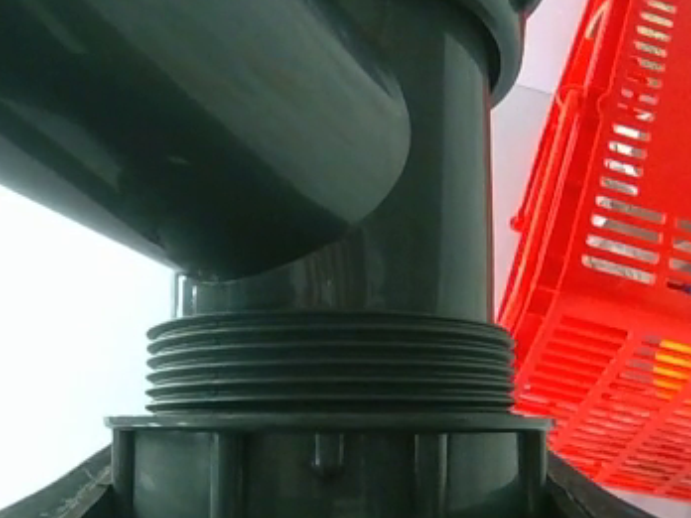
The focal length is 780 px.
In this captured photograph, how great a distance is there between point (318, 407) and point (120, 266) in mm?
754

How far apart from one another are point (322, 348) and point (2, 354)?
2.484 ft

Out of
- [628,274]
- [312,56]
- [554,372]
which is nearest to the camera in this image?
[312,56]

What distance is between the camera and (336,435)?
91 millimetres

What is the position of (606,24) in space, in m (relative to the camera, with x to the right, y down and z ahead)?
(0.176, -0.157, 0.544)

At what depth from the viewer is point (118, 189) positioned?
89 millimetres

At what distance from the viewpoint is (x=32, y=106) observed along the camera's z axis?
77 millimetres

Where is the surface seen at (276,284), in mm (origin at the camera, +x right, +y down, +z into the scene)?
(-9, 4, 103)

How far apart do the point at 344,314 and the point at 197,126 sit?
0.097 feet

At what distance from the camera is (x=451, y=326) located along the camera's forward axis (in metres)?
0.103

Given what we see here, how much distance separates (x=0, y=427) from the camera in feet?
2.408

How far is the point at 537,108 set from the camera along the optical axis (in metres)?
0.932

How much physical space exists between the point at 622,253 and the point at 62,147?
0.428 metres

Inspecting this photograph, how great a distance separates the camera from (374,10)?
108mm

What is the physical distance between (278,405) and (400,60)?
0.161 feet

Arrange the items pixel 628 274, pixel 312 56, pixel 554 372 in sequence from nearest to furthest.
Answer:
pixel 312 56
pixel 628 274
pixel 554 372

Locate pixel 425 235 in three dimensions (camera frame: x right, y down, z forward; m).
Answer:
(0.011, -0.003, 0.107)

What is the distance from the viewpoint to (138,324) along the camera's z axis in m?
0.783

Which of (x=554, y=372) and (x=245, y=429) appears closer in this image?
(x=245, y=429)

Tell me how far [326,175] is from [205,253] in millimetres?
19

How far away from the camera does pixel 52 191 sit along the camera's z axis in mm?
89

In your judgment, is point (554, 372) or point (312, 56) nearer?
point (312, 56)

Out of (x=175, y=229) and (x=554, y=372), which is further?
(x=554, y=372)
